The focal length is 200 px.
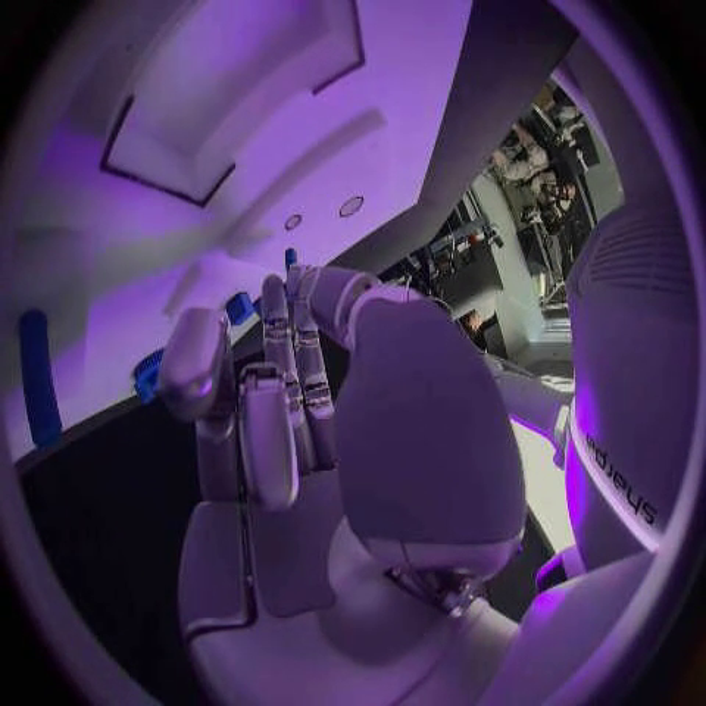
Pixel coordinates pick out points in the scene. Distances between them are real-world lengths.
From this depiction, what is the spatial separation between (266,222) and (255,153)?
4.3 centimetres

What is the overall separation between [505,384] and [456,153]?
0.420 meters

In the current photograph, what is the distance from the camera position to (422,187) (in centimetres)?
19.2

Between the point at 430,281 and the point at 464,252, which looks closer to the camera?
the point at 430,281

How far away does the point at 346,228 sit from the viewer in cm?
17.9

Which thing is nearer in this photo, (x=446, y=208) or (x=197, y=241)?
(x=197, y=241)

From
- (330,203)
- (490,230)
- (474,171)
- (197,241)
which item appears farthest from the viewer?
(490,230)

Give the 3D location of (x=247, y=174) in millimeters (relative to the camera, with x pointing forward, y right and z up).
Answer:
(70, -46, 65)

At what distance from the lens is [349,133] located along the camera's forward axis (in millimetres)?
78

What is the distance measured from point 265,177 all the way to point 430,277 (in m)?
0.727

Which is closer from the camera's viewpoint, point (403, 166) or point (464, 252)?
point (403, 166)

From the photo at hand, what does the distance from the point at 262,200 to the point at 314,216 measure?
0.046m

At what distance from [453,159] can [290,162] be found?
0.606 ft

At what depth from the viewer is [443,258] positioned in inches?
53.53

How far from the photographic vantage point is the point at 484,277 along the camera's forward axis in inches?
47.90

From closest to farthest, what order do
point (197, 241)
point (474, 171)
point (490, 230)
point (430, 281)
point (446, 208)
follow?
point (197, 241) → point (474, 171) → point (446, 208) → point (430, 281) → point (490, 230)

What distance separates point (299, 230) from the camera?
0.133m

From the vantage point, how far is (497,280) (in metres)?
1.166

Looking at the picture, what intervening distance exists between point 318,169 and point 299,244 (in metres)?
0.071

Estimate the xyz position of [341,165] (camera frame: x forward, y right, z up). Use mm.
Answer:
(96, -4, 87)

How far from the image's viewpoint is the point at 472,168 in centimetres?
19.5

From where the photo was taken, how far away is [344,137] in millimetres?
79

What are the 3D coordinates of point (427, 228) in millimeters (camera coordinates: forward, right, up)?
(398, 179, 225)
